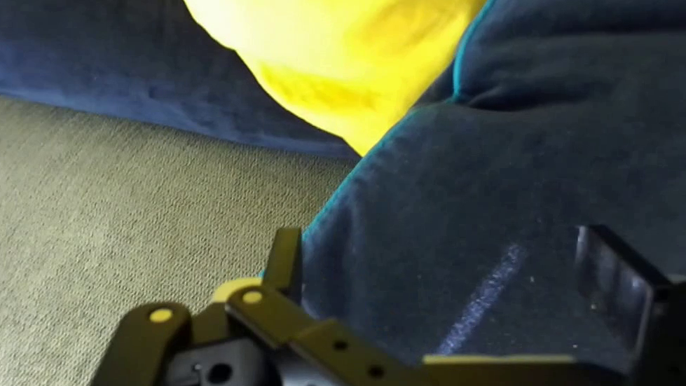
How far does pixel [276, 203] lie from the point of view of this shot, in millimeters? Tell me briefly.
Pixel [276, 203] lies at roughly 418 mm from the camera.
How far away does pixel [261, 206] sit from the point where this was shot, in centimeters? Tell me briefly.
Pixel [261, 206] is at a depth of 41.7 cm.
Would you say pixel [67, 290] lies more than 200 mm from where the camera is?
Yes
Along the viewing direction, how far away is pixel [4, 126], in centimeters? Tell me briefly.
From the viewpoint of this photo, pixel [4, 126] is 48.9 cm away.
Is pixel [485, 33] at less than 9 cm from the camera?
No
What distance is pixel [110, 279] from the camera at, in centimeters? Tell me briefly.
The range from the camera to pixel [110, 279] is 39.6 cm.
